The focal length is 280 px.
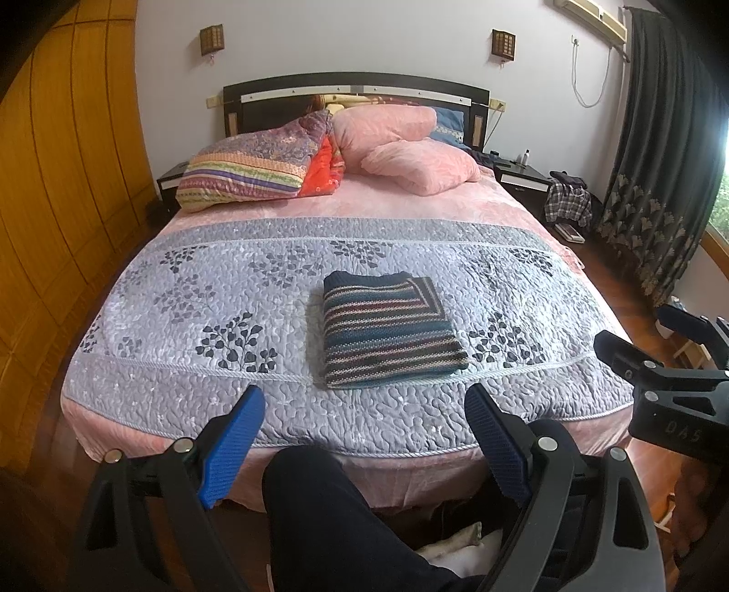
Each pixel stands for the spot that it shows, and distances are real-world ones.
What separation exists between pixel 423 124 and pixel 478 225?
2.184 ft

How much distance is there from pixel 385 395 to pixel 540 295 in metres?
0.547

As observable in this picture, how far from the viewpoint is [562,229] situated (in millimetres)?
1789

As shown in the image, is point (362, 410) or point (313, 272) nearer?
point (362, 410)

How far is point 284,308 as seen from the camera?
2.076ft

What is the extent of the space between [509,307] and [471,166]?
3.090 ft

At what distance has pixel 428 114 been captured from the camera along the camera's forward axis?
113.1cm

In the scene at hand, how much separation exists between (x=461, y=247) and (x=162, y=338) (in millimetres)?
891

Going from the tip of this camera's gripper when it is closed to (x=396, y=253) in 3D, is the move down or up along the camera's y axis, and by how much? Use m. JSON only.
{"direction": "up", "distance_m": 0.195}

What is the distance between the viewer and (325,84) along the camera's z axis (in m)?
1.429

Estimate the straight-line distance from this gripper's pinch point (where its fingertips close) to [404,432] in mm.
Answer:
337

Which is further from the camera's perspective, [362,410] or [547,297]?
[547,297]

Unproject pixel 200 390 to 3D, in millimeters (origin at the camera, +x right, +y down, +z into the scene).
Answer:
(-333, 164, 480)

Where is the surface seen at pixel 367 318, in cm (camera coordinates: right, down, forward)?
(0.5, 1.7, 55.9)

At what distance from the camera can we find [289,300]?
0.651 metres

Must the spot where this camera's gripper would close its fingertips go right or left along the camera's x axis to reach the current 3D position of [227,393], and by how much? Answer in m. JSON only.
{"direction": "left", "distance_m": 0.267}

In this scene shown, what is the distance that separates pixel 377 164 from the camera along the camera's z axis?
1.061 m

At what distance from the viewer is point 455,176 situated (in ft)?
3.687

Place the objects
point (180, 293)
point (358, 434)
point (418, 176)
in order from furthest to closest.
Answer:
point (418, 176)
point (180, 293)
point (358, 434)

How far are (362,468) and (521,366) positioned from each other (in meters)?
0.385

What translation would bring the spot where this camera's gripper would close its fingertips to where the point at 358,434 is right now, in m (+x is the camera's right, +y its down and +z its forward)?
(-0.009, 0.164, 0.282)

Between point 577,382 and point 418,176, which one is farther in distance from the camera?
point 418,176

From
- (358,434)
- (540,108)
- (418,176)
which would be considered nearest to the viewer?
(358,434)

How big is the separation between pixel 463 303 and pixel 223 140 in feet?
3.997

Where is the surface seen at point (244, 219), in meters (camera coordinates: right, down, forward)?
(-0.453, -0.340, 0.945)

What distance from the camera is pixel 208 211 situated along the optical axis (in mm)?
1006

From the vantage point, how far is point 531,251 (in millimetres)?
847
